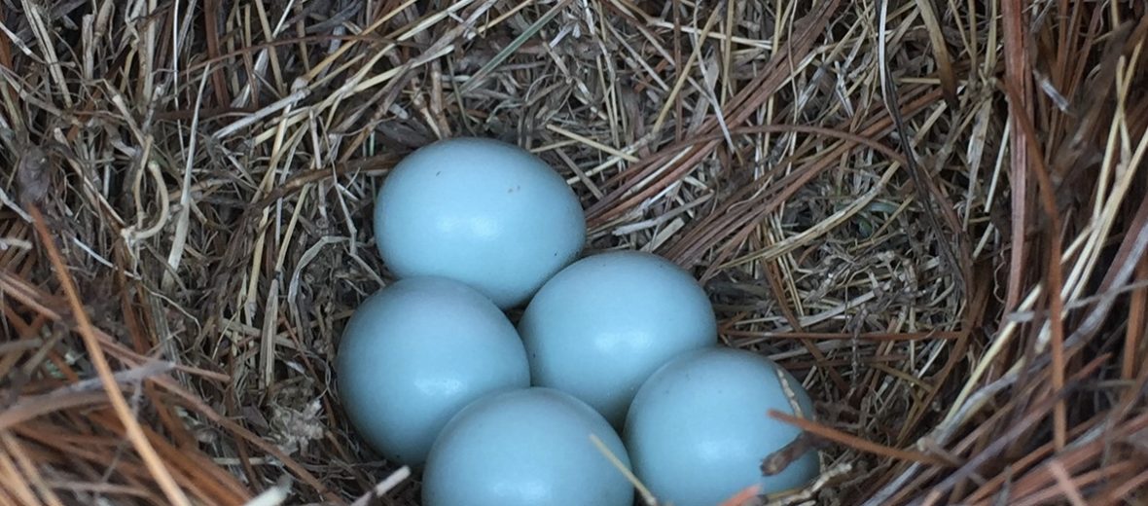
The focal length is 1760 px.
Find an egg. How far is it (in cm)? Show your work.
Position in the image: (478, 218)
Edge pixels: (376, 202), (584, 234)
Size in pixels = sqrt((584 - 376)^2 + (234 - 202)^2) = 210 px
True size ≈ 2.0 cm
Distance = focal length * true size / size in pixels = 1760 * 2.0 / 210 = 16.8 cm
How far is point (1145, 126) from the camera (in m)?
0.146
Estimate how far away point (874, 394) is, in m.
0.165
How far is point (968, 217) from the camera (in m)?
0.165
